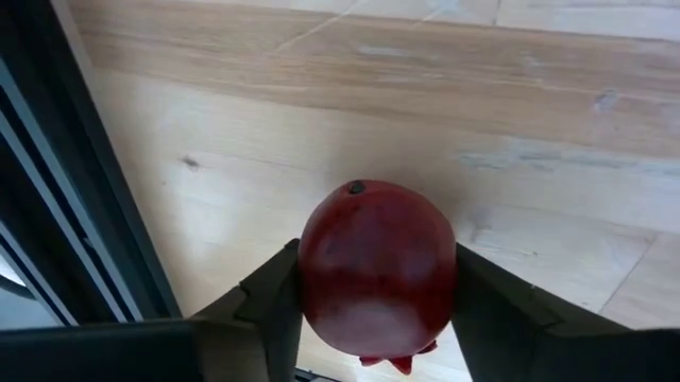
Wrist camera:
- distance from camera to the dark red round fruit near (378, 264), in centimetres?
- 8.4cm.
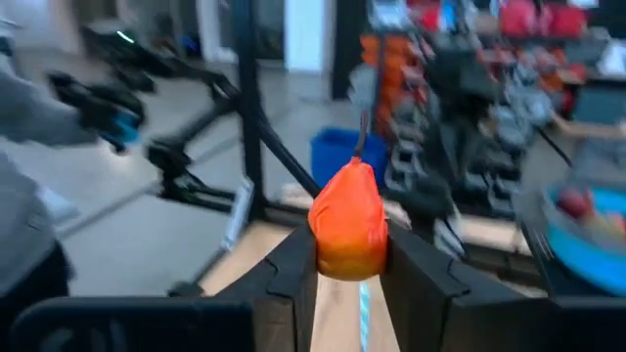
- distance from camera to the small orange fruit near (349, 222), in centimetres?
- 9.3cm.
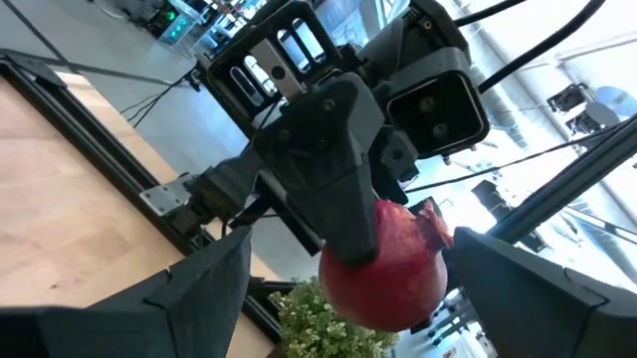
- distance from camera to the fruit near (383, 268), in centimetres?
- 10.7cm.
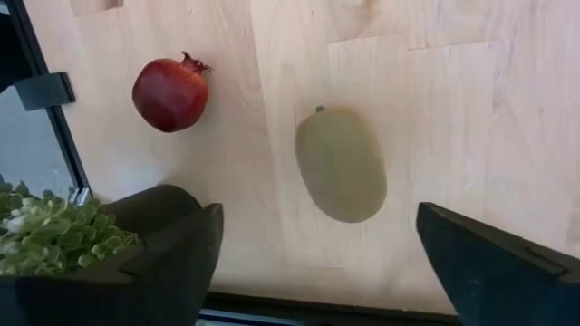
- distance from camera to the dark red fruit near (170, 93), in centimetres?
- 18.0cm.
